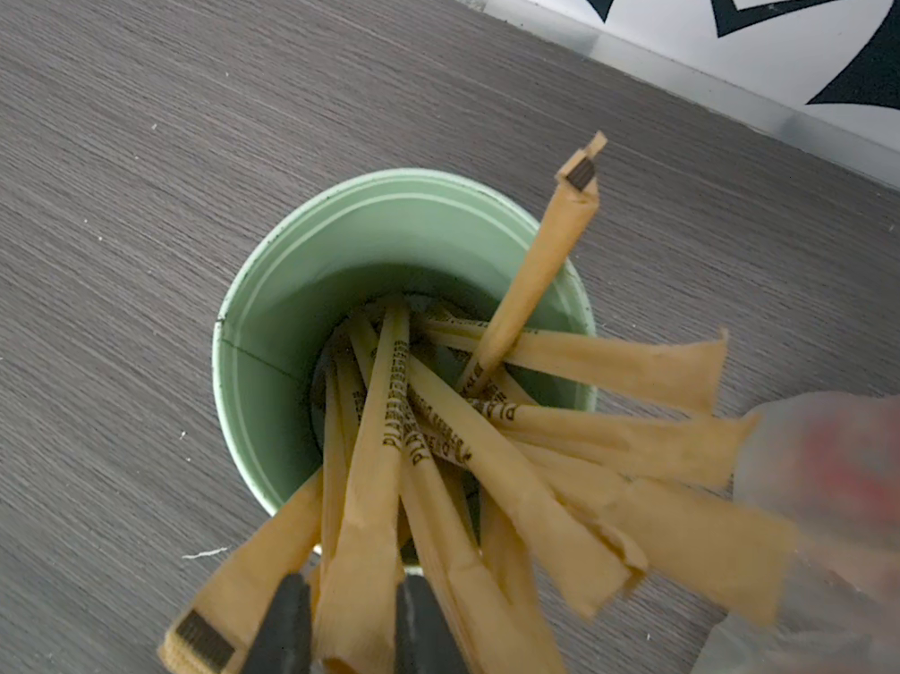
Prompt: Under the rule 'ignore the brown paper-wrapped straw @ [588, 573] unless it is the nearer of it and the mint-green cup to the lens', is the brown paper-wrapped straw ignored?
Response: no

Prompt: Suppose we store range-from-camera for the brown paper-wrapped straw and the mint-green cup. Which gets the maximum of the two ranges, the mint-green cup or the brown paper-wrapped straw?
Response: the mint-green cup

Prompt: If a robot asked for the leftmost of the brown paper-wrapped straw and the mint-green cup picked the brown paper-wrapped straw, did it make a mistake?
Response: yes

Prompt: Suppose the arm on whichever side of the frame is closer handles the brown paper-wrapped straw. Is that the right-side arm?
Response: yes

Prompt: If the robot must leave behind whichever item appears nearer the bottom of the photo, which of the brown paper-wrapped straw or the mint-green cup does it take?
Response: the mint-green cup

